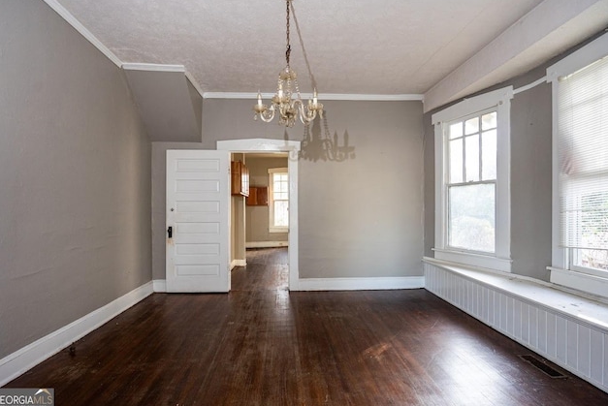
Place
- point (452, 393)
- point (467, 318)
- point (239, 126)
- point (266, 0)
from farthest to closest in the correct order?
point (239, 126)
point (467, 318)
point (266, 0)
point (452, 393)

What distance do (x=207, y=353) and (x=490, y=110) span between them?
12.9 ft

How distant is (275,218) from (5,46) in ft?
27.1

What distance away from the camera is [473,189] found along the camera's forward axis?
12.7 feet

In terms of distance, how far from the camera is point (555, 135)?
9.34 feet

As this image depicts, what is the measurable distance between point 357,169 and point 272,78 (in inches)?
69.7

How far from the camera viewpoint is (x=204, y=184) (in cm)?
450

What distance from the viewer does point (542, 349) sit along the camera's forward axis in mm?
2590

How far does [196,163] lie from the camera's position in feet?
14.7

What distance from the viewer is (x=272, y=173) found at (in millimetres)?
10195

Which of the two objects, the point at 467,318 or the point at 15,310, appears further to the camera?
the point at 467,318

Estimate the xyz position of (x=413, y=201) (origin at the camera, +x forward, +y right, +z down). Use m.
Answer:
(4.74, 1.66, -0.03)

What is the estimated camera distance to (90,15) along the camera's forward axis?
2.72 meters

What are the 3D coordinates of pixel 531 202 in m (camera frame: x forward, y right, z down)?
(3.12, 2.27, -0.01)

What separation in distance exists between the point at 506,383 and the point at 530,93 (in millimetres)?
2675

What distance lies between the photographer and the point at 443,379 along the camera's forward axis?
7.41 feet

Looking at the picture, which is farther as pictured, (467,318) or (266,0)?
(467,318)

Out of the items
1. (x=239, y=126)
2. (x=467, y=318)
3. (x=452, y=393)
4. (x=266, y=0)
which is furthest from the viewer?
(x=239, y=126)

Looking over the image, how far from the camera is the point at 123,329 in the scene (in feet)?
10.4

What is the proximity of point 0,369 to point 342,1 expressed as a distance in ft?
12.1

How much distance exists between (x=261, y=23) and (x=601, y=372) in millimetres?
3738

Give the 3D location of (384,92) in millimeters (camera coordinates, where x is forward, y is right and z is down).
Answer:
(4560, 1173, -1613)

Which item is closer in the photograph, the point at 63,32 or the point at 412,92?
the point at 63,32
